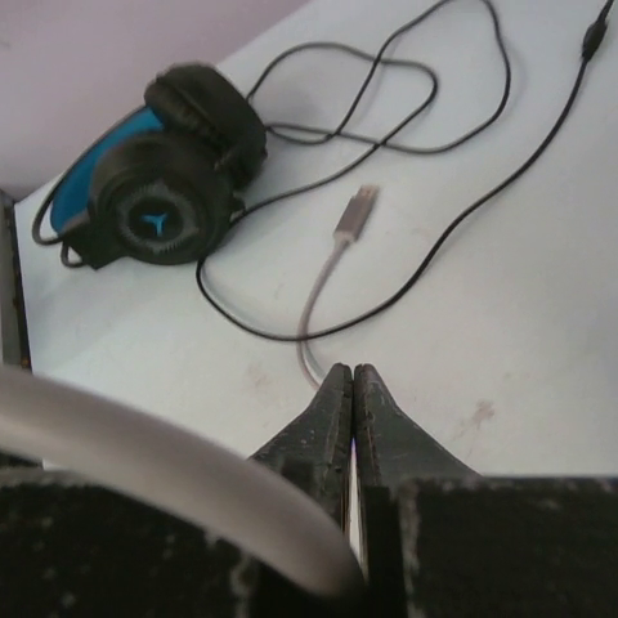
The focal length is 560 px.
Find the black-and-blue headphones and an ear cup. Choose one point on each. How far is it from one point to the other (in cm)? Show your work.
Black-and-blue headphones: pixel (143, 205), depth ≈ 37.9 cm
Ear cup: pixel (200, 108), depth ≈ 39.8 cm
Difference in the image plane ≈ 8.0 cm
Depth difference = 39.8 - 37.9 = 1.9 cm
Distance = √(difference in the image plane² + depth difference²) = √(8.0² + 1.9²) = 8.2 cm
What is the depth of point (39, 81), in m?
0.60
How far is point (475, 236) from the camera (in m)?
0.35
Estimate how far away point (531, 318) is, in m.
0.31
